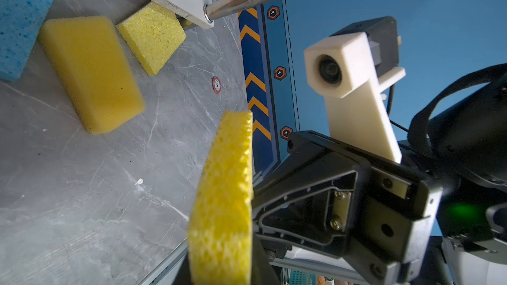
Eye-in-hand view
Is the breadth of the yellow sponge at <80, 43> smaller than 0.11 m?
Yes.

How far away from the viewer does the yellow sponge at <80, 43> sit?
0.210 m.

